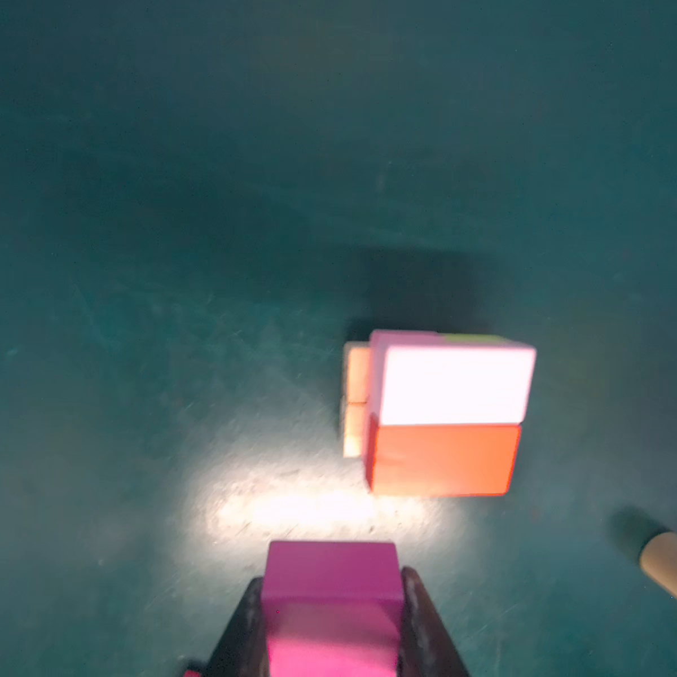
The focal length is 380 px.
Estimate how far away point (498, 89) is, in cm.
16.5
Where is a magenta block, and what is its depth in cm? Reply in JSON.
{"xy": [332, 586], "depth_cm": 8.1}
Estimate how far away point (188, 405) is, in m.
0.182
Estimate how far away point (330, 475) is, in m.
0.201
